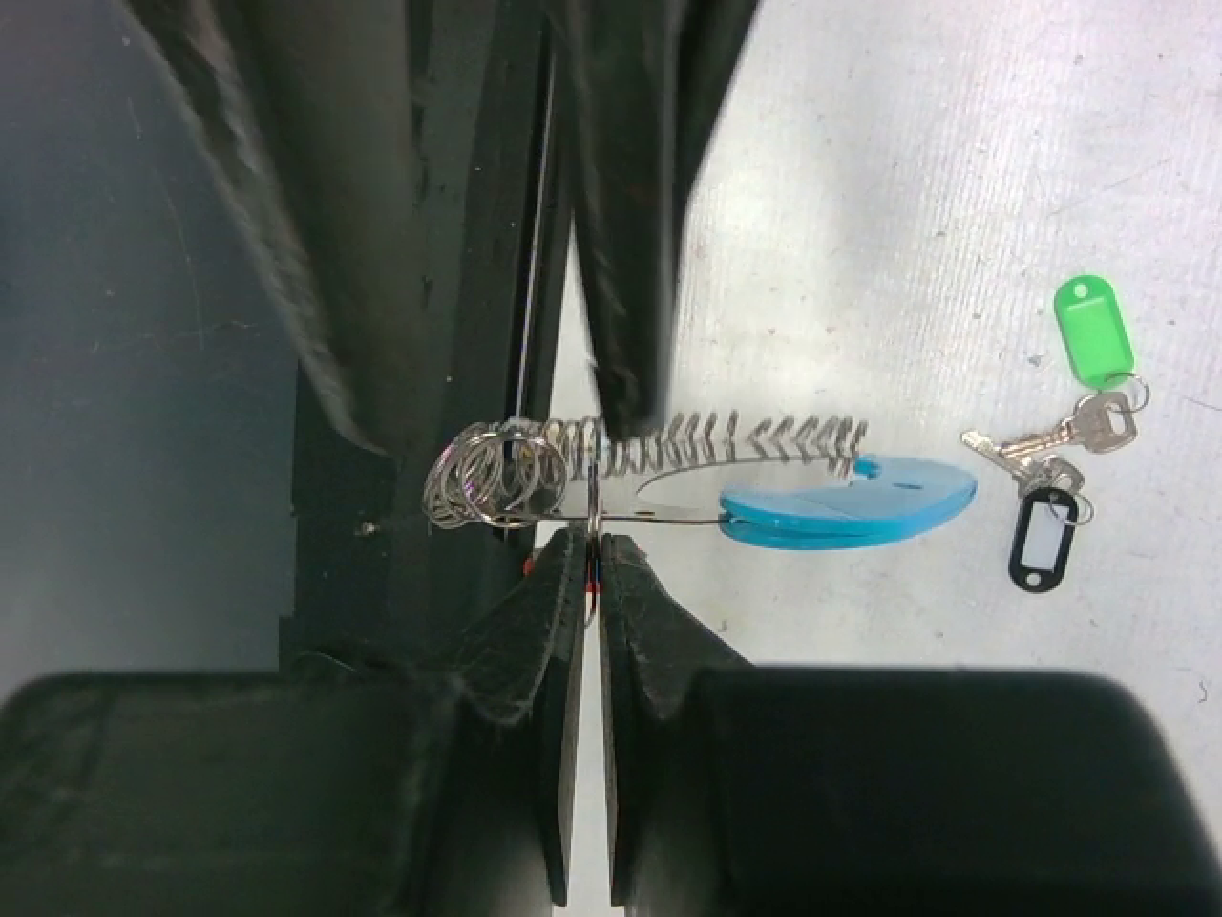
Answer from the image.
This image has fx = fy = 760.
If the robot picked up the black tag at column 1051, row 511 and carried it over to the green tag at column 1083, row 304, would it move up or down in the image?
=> Up.
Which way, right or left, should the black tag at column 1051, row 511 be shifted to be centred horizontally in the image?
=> Left.
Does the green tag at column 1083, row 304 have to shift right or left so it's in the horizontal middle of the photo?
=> Left.
